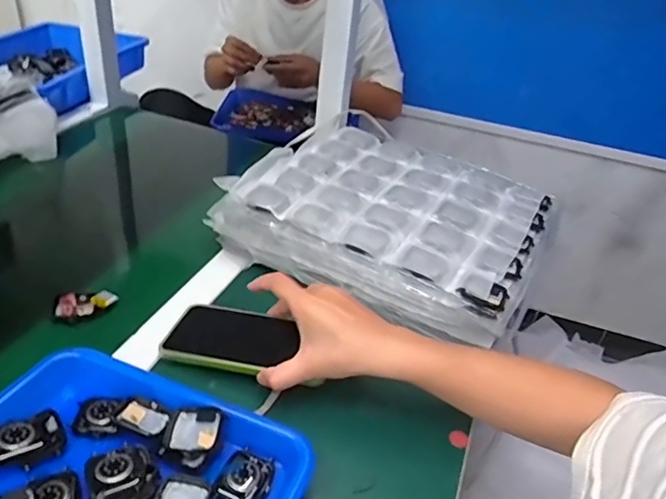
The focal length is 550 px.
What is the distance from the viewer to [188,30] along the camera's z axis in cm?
135.8

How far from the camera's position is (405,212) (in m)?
0.62

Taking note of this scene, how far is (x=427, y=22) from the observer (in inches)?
41.23

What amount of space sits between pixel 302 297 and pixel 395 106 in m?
0.78

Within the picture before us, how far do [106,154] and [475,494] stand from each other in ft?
2.75

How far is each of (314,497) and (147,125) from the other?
773 millimetres

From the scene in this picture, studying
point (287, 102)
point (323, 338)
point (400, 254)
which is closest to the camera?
point (323, 338)

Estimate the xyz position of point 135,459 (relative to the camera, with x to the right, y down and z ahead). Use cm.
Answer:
(-13.9, 14.8, 39.1)

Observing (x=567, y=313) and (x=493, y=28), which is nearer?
(x=493, y=28)

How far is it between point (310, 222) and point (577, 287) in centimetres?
104.2

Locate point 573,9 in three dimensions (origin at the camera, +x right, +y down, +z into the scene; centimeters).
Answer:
(36.2, -36.1, 83.4)

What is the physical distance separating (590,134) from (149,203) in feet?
2.92

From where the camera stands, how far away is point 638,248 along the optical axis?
127.9cm

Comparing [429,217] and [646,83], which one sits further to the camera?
[646,83]

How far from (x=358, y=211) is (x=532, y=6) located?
0.51m

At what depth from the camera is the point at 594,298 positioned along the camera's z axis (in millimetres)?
1399

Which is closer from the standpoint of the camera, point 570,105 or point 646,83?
point 646,83

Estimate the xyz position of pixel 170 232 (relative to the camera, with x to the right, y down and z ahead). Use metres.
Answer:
(-0.316, -0.033, 1.078)

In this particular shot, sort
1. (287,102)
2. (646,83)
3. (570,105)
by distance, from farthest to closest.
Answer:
(287,102) > (570,105) > (646,83)

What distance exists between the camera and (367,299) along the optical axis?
56.7 centimetres

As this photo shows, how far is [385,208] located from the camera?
623 mm

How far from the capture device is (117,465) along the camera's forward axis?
1.259 feet

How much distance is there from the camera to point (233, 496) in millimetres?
398
